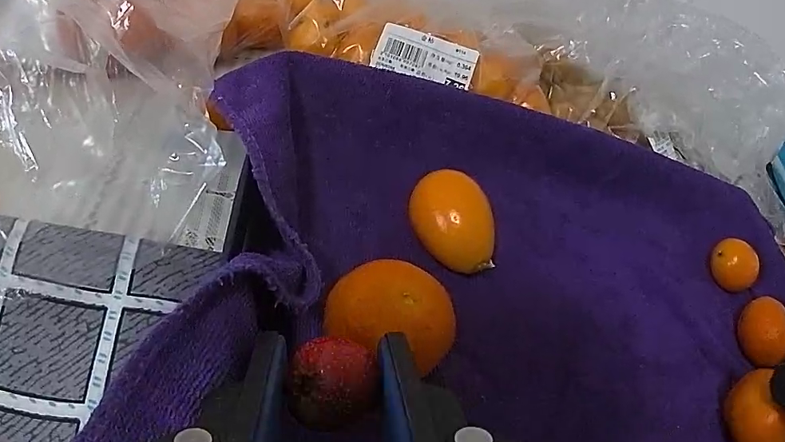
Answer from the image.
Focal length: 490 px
(1) When handing tools across in bottom-to-top image order, which of the large orange at (384,296) or the red fruit at (331,383) passes over first?
Solution: the red fruit
(2) In 'the red fruit at (331,383) is ___ the camera than the oval orange fruit at (450,213)', which phrase, farther from or closer to, would make the sentence wrong?
Solution: farther from
(3) With equal real widths, which would appear narrower in the image: the oval orange fruit at (450,213) or the red fruit at (331,383)?
Solution: the oval orange fruit
(4) If a tracker's offset is estimated x minus true x (rightward positive), and it put the estimate on the oval orange fruit at (450,213) when the truth was the red fruit at (331,383), is the offset positive or negative?
Solution: positive
